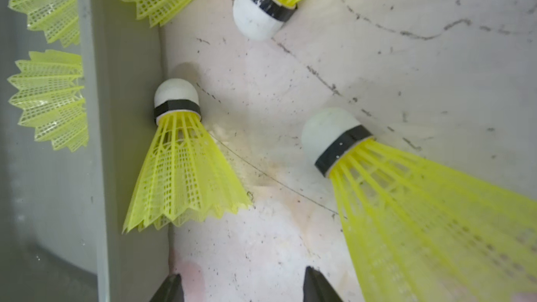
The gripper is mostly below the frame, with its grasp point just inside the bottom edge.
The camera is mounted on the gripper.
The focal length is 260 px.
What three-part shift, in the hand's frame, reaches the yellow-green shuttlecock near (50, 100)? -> 11.5 cm left; 3.8 cm up; 8.4 cm forward
